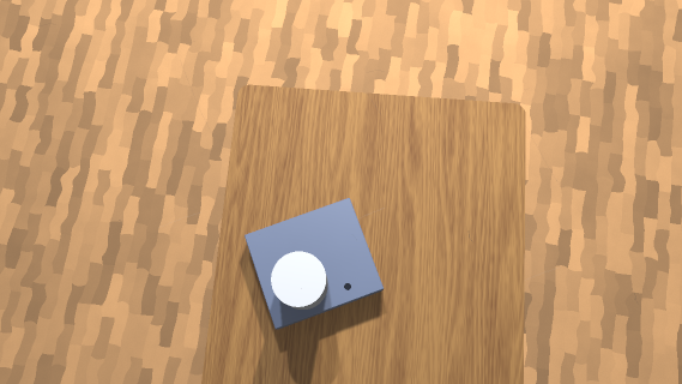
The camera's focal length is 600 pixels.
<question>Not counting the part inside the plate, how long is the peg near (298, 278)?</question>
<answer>1.9 inches.</answer>
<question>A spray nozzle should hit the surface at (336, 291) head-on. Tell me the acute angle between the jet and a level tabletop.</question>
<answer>90°.</answer>
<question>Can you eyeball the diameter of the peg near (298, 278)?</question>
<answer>1.5 inches.</answer>
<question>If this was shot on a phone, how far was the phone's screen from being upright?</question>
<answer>77°.</answer>
